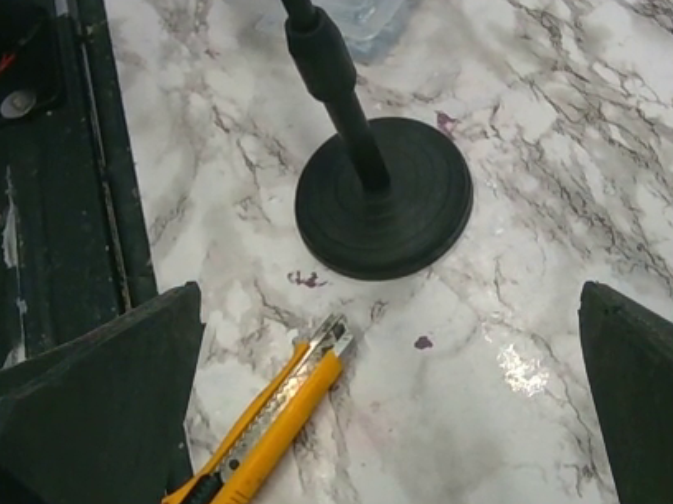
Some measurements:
Question: Which would the camera see as farther away: the point at (282, 317) or the point at (573, 473)?
Answer: The point at (282, 317).

Question: Could you estimate how far the point at (180, 272) is from the camera? No need to be exact.
Answer: About 0.42 m.

Question: The point at (180, 272) to the point at (75, 162), how far? No need to be exact.
Answer: About 0.14 m.

